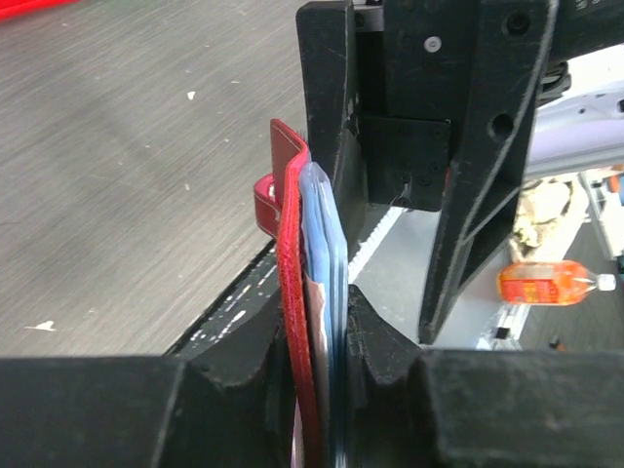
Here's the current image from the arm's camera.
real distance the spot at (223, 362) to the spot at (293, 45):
586 mm
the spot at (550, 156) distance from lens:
856 mm
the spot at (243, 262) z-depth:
508 mm
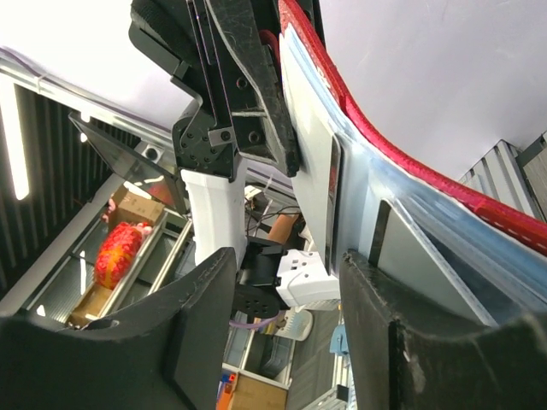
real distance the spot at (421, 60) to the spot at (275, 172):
338 mm
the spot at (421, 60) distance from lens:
568 mm
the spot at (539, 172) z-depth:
508 mm
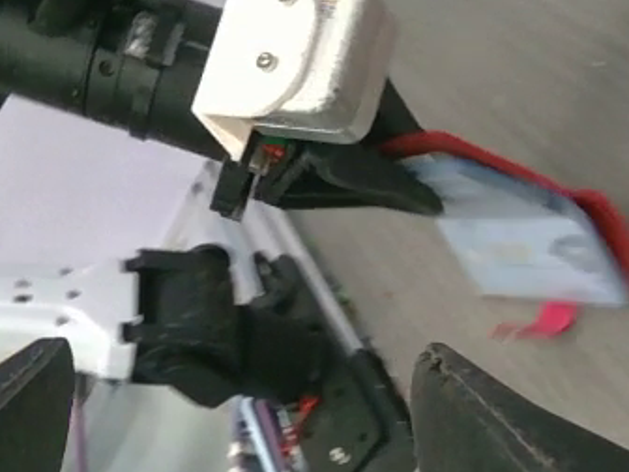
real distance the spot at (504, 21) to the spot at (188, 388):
304 mm
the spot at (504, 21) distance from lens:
522 mm
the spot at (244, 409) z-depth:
636 mm
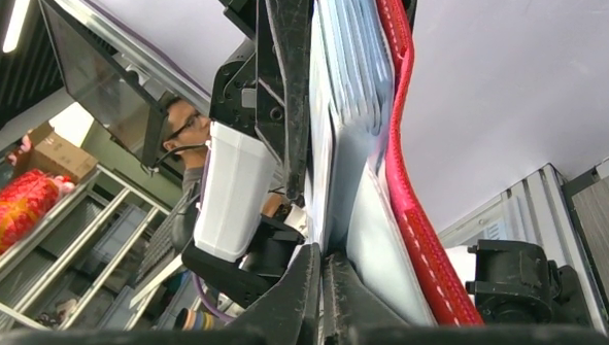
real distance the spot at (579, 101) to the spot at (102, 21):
702 mm
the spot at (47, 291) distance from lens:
3485 mm
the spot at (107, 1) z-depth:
691 mm
